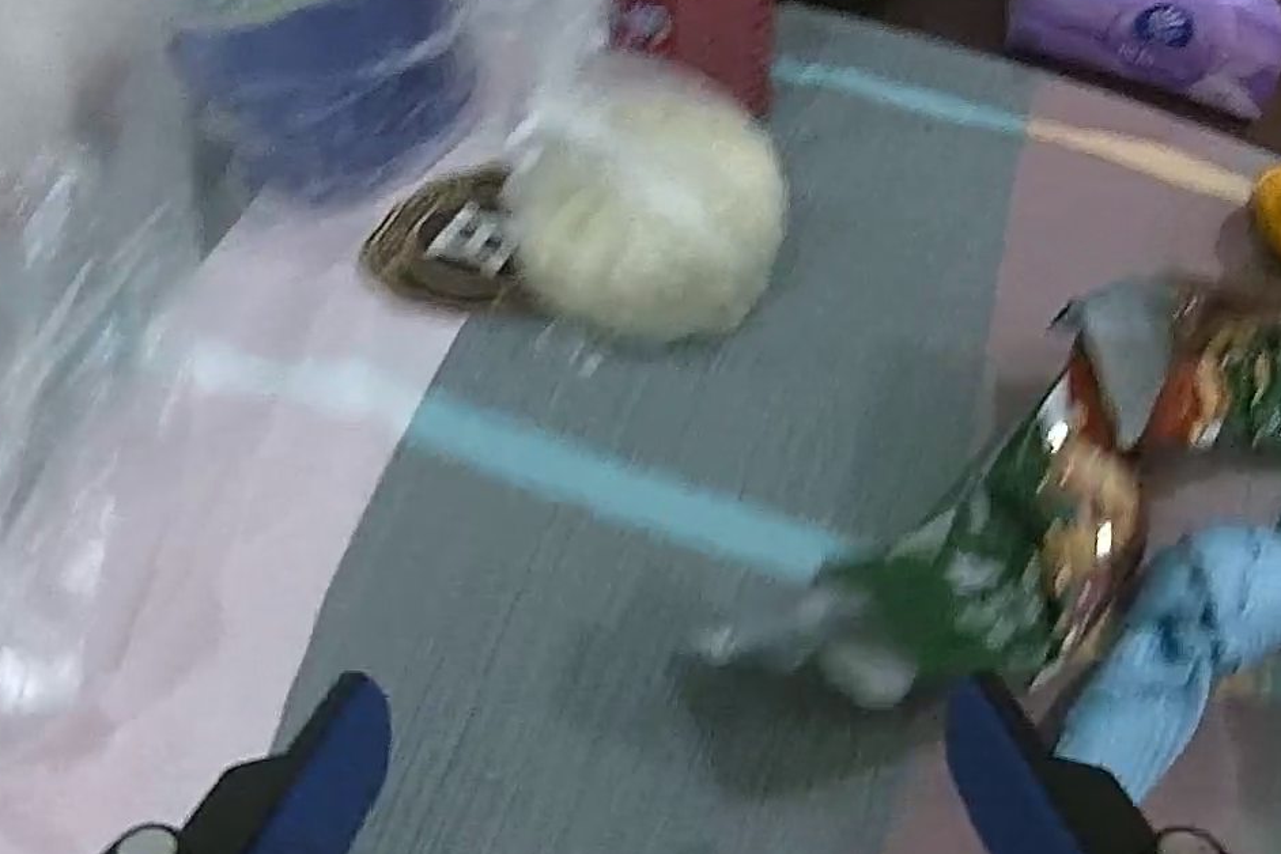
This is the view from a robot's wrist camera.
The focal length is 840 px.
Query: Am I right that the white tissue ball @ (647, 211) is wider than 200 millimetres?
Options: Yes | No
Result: No
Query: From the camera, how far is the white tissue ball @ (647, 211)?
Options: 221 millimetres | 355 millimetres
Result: 221 millimetres
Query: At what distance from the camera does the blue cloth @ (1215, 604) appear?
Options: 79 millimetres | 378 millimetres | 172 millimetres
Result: 172 millimetres
